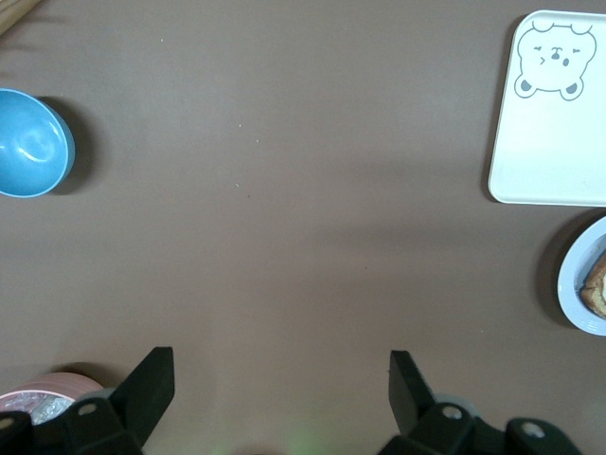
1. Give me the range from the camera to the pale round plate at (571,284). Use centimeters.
I'd say 59.1 cm.
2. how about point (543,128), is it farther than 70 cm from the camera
no
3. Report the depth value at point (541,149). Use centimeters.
Point (541,149) sits about 55.3 cm away.
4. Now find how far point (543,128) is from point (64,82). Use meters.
Just about 0.689 m.
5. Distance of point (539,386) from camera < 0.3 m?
no
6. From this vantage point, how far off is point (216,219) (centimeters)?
I'd estimate 55.5 cm.
